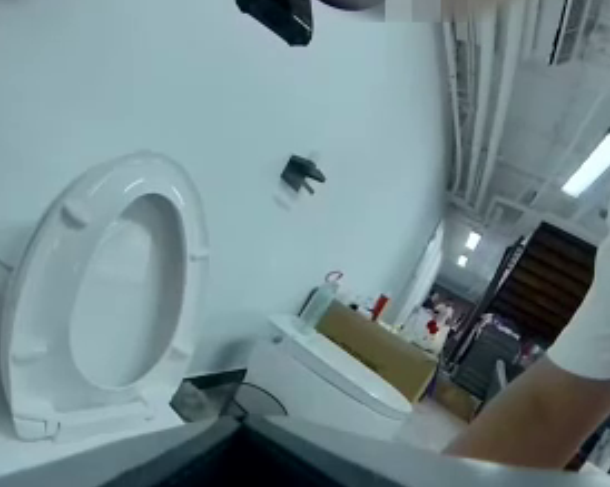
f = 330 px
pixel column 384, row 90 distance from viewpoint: 5.5 feet
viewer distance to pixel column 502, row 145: 11.1 feet
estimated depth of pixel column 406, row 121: 7.0 feet
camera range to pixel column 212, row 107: 2.8 feet
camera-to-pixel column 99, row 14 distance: 1.7 feet
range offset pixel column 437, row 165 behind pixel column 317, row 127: 6.7 feet
